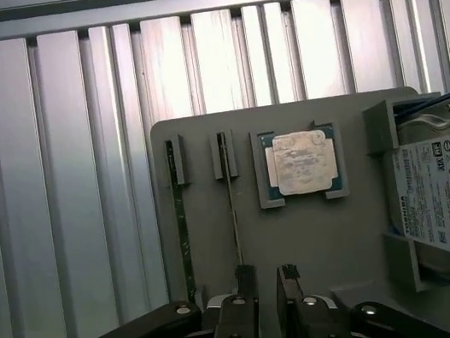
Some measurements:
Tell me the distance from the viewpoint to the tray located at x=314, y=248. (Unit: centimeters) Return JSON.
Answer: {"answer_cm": 24.8}
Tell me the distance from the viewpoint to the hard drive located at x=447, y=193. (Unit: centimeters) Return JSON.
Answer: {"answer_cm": 17.5}
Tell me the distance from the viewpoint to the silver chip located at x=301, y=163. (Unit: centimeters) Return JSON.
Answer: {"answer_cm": 23.7}
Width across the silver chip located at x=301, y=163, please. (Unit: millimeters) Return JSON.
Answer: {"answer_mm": 44}
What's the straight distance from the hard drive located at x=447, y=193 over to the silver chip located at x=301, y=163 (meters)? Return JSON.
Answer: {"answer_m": 0.093}
